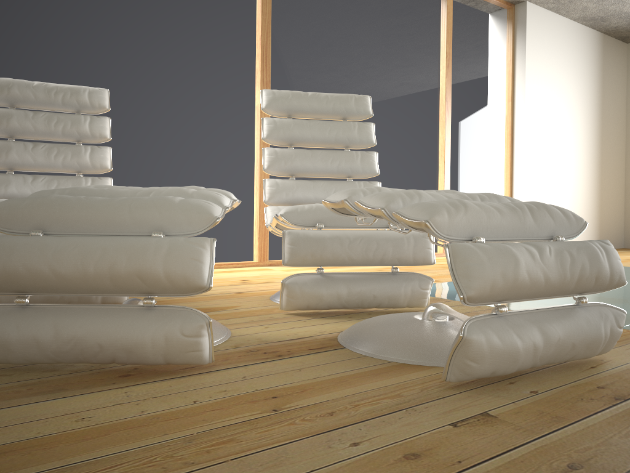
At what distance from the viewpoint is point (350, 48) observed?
4162 millimetres

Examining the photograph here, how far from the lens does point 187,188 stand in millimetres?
1508

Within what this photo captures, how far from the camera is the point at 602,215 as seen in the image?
623 centimetres

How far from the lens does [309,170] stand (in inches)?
101

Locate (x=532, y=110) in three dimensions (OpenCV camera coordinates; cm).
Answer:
(214, -108, 536)

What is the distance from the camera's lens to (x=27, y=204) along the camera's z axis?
1299mm

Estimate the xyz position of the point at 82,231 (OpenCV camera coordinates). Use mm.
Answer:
(-551, 28, 1293)

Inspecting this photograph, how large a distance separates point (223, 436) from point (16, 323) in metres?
0.60

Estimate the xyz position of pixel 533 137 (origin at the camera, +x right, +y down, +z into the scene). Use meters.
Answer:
(2.16, -0.81, 5.39)

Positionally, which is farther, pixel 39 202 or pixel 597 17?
pixel 597 17

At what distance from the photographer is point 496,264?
1114mm

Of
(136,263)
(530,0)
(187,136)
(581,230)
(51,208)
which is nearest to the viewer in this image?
(136,263)

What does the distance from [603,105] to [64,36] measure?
5685 mm

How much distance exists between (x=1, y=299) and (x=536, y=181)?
193 inches

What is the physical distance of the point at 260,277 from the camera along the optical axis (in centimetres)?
306

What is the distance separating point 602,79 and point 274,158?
17.1 ft

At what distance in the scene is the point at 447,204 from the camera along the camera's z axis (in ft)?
4.06

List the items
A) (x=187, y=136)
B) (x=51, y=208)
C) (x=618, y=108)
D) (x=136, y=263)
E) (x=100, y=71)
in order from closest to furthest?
(x=136, y=263) → (x=51, y=208) → (x=100, y=71) → (x=187, y=136) → (x=618, y=108)

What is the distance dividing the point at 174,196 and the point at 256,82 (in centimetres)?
238

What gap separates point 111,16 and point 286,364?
2.59 meters

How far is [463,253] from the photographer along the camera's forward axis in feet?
3.63

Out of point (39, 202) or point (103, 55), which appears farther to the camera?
point (103, 55)

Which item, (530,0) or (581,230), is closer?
(581,230)
